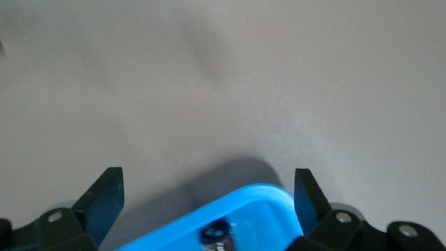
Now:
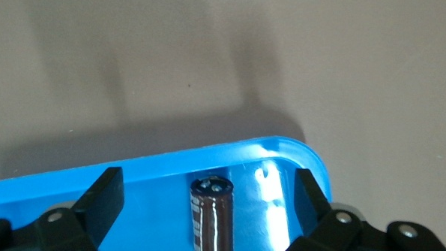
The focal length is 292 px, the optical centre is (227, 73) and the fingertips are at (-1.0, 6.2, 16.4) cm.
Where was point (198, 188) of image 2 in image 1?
[205, 237]
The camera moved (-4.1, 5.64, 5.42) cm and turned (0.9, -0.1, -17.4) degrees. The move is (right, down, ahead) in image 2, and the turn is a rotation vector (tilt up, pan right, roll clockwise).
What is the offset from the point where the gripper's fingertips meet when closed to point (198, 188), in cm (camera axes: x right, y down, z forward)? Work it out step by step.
In image 1: (205, 237)
Lens distortion: small
Without the rotation = (205, 237) rotated by (-0.9, 0.1, 17.4) degrees = (156, 229)
Shift in x = 156 - 198 = -42 px
Pixels from centre = 156 - 227 = -71 px
Depth = (focal length × move right - pixels from centre × move ahead) / shift = (292 × (-4.1) - (-71) × 5.42) / (-42) = (-1197.2 - (-384.82)) / (-42) = -812.38 / (-42) = 19.3 cm
Right of the camera = (x - centre x) × depth / focal length = (198 - 227) × 19.3 / 292 = -1.9 cm
Down from the camera = (y - centre y) × depth / focal length = (188 - 73) × 19.3 / 292 = 7.6 cm
Offset = (right, down, depth) - fingertips = (-1.9, 7.6, 19.3) - (-1.0, 6.2, 16.4) = (-0.9, 1.4, 2.9) cm
Between the fingers? no
